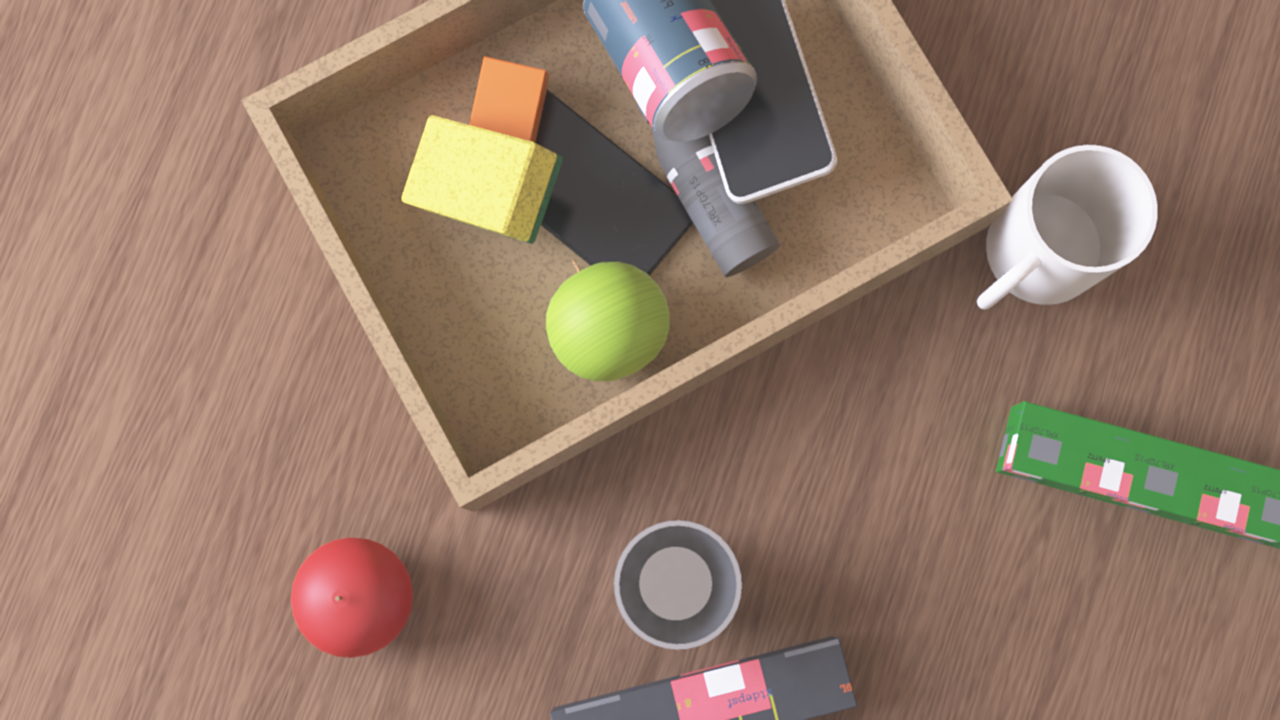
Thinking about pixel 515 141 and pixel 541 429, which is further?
pixel 541 429

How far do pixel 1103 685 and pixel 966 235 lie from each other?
12.22 inches

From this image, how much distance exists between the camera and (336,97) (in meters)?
0.992

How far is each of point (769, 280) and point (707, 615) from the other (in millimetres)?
231

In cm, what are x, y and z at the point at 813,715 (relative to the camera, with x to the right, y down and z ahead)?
(10.9, 22.4, 92.9)

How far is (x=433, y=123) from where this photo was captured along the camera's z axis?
0.959 metres

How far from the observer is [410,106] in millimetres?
1025

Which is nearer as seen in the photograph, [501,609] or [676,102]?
[676,102]

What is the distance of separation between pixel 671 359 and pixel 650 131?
16.0 cm

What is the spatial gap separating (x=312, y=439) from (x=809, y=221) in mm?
369

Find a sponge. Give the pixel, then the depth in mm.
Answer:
[482, 178], 931 mm

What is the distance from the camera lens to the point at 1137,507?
96.8 cm

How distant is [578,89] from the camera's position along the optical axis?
1026 millimetres

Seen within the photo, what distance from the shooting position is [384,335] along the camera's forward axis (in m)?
0.929

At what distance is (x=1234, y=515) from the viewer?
0.946m

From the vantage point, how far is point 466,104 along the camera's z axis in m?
1.025

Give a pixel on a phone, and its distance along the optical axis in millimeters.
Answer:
[775, 110], 965 millimeters

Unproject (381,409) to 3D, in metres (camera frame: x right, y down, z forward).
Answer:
(-0.175, 0.034, 0.998)
